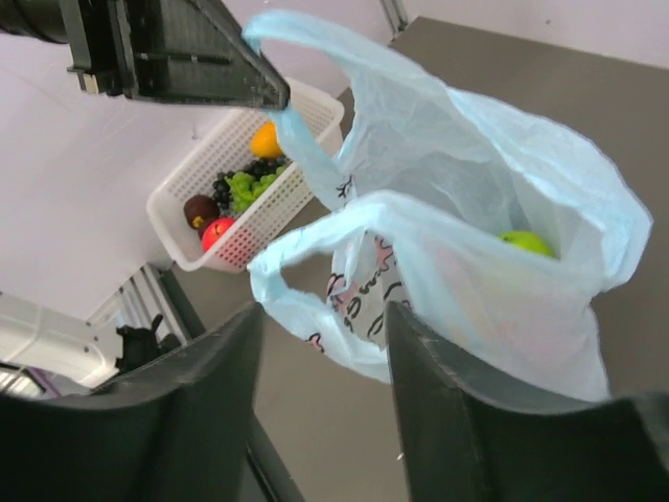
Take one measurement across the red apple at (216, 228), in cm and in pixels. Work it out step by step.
Actual size ≈ 6.2 cm
Endpoints: (201, 244), (228, 217)
Apparent size = √((228 - 201)² + (244 - 217)²) = 38 px
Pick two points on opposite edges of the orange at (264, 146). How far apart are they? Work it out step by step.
Actual size ≈ 5.9 cm
Endpoints: (260, 128), (268, 158)
Apparent size = √((268 - 260)² + (158 - 128)²) = 31 px
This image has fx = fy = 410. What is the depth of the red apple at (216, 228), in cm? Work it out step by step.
Distance = focal length × actual size / apparent size = 410 × 6.2 / 38 = 66.9 cm
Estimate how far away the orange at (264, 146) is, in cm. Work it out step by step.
Distance = focal length × actual size / apparent size = 410 × 5.9 / 31 = 78.0 cm
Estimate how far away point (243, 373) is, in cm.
10.9
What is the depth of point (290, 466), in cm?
50.0
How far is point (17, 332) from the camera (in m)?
0.422
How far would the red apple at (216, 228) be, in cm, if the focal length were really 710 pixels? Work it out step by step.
Distance = focal length × actual size / apparent size = 710 × 6.2 / 38 = 115.8 cm
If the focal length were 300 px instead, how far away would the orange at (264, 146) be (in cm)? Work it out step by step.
Distance = focal length × actual size / apparent size = 300 × 5.9 / 31 = 57.1 cm
